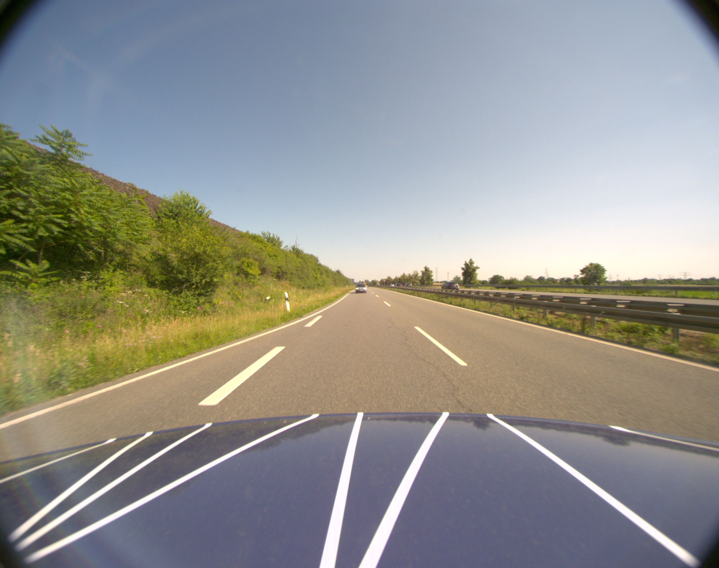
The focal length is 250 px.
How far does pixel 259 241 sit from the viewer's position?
2607 centimetres

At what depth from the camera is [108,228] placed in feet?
27.6

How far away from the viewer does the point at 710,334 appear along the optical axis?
480cm

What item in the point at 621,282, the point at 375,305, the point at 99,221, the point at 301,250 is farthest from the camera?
the point at 301,250

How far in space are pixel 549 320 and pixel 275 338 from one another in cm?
1002

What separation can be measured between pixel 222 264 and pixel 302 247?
2697 cm

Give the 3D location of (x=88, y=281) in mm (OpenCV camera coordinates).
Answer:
(-9811, -185, 9104)

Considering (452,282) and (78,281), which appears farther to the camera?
(452,282)

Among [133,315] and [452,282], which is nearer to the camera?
[133,315]

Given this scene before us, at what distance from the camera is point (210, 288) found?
471 inches

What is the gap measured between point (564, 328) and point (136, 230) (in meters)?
15.7

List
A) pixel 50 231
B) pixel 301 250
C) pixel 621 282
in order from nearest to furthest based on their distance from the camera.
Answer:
1. pixel 50 231
2. pixel 621 282
3. pixel 301 250

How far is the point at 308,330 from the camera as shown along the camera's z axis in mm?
9232

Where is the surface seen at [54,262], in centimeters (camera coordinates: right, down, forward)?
(-1075, -85, 885)

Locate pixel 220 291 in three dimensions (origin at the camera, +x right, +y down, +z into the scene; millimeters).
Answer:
(-8230, 263, 14757)

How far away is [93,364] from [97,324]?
4210mm

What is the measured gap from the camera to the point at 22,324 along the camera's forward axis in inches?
249

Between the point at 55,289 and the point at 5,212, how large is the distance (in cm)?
274

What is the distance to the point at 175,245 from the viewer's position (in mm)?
11475

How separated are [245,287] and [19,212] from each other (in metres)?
11.2

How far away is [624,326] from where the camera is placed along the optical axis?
20.7 feet

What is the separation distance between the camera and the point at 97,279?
916 cm

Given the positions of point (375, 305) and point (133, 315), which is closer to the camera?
point (133, 315)
